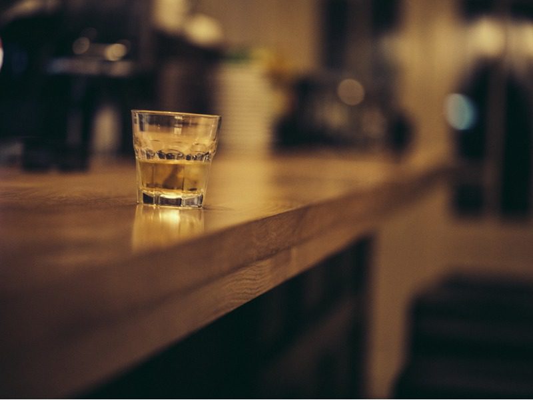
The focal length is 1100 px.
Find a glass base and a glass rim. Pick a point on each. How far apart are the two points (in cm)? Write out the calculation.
Glass base: at (170, 199), depth ≈ 103.3 cm
Glass rim: at (176, 113), depth ≈ 103.1 cm
Difference in the image plane ≈ 8.0 cm
Depth difference = 103.3 - 103.1 = 0.2 cm
Distance = √(difference in the image plane² + depth difference²) = √(8.0² + 0.2²) = 8.0 cm
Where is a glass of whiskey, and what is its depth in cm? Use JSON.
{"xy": [173, 156], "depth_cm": 103.8}
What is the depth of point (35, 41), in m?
1.528
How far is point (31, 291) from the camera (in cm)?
64.3
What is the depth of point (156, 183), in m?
1.035
